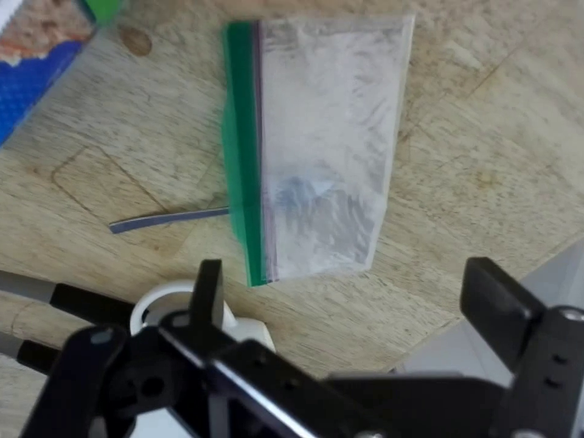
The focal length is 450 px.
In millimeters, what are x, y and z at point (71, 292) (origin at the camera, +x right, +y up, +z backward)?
(-161, -54, -315)

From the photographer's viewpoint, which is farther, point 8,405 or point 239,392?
point 8,405

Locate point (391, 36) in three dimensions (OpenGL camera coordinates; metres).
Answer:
(0.049, 0.090, -0.225)

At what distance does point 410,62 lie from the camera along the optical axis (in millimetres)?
235

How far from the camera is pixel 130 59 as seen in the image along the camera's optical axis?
0.728 feet

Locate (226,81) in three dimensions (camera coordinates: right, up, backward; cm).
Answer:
(-3.4, 7.2, -23.1)

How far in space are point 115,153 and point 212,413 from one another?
0.199 m

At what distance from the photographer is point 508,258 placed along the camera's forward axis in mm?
331

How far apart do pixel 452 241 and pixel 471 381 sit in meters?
0.233

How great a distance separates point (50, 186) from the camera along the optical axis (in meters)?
0.267

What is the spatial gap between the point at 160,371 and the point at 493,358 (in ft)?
2.093

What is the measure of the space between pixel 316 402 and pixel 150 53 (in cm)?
19.8

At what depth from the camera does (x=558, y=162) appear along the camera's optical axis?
28.2cm

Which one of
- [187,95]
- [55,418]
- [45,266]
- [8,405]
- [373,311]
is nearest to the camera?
[55,418]

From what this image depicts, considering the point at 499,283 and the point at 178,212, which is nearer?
the point at 499,283

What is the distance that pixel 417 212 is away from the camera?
299 mm

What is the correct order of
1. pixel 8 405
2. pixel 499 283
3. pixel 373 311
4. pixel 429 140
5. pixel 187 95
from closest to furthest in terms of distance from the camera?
pixel 499 283 → pixel 187 95 → pixel 429 140 → pixel 373 311 → pixel 8 405

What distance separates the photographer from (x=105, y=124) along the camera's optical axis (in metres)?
0.243

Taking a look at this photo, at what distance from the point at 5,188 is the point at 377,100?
0.229m

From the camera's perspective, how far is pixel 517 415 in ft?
0.250

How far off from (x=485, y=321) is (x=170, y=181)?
19.3 centimetres

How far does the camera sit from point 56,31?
0.453ft

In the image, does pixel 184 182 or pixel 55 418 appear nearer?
pixel 55 418
